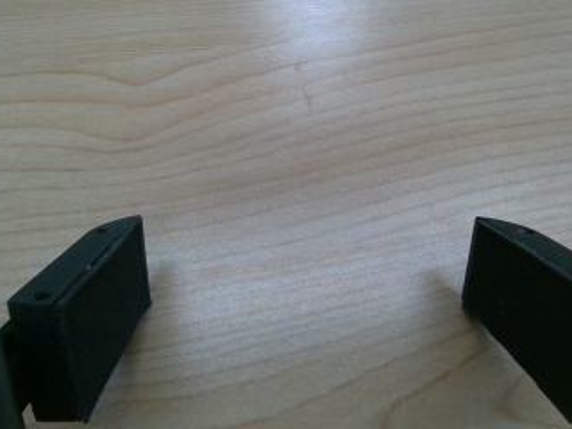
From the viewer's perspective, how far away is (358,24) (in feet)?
0.500

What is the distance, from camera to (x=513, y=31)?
15.4 cm

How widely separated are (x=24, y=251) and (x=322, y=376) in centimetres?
8.7

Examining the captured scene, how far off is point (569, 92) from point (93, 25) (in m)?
0.178

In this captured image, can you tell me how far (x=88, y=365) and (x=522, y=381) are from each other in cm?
9.6

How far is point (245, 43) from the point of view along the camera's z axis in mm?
145

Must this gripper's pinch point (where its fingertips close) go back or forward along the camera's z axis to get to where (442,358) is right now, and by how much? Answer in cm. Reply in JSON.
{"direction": "back", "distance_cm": 1.8}

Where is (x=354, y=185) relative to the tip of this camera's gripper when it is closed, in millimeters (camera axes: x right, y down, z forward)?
(15, -16, 4)

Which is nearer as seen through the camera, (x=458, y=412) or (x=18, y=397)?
(x=18, y=397)

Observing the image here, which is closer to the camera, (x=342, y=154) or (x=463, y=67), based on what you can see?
(x=342, y=154)

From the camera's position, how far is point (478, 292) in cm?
8.6

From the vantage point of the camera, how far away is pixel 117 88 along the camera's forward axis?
13.3cm

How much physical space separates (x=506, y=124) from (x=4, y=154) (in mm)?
163

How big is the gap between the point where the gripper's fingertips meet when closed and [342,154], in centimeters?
3.1

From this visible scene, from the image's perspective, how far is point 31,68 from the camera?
0.445 feet

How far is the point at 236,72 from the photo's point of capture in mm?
138

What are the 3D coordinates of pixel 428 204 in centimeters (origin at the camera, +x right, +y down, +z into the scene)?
(4.2, -0.3, 11.6)

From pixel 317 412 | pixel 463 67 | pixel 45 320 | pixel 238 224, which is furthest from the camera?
pixel 463 67

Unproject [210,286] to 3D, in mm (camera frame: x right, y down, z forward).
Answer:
(-20, 19, 102)

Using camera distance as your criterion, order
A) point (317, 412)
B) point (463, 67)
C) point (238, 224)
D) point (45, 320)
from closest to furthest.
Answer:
point (45, 320) → point (317, 412) → point (238, 224) → point (463, 67)

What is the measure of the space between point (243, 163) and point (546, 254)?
8.1 cm

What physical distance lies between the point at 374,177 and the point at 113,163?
81 mm

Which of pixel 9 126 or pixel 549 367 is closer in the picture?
pixel 549 367

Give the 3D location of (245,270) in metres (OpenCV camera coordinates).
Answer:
(-0.011, 0.015, 0.104)

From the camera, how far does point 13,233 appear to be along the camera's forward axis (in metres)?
0.107

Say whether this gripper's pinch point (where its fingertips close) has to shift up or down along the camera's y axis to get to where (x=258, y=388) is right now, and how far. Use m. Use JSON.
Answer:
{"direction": "down", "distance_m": 0.033}

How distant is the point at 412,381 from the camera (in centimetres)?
9.3
